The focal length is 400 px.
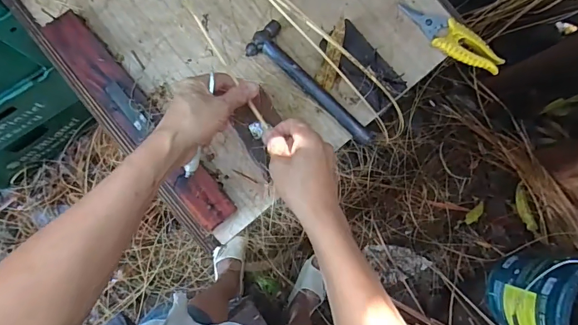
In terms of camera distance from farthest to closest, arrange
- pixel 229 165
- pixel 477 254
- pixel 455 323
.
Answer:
pixel 477 254, pixel 455 323, pixel 229 165

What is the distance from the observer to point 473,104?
4.313 ft

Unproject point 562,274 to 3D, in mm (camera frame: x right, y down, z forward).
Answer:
(633, 259, 938)

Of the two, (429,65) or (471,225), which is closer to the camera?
(429,65)

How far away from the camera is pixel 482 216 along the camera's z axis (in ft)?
4.42

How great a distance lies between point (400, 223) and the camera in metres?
1.31

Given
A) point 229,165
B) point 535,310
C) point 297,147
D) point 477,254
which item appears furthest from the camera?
point 477,254

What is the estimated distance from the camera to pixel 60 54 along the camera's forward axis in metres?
0.53

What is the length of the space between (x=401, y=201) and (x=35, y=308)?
115.8 cm

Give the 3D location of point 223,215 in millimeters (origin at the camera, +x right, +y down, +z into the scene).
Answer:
(-86, 69, 533)

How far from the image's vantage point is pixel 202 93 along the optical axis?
17.15 inches

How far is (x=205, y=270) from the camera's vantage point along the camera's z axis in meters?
1.25

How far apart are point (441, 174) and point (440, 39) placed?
0.83 meters

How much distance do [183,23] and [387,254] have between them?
0.99 meters

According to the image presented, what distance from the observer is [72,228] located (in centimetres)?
31.5

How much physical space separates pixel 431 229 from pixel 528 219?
326 mm

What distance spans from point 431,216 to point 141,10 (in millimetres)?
1090

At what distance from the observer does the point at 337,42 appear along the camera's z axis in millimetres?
523

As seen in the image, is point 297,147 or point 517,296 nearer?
point 297,147

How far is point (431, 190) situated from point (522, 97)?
1.446ft

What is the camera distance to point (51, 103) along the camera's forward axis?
0.95 metres

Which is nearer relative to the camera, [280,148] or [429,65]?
[280,148]

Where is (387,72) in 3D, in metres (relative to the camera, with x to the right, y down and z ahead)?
(0.133, -0.122, 0.537)
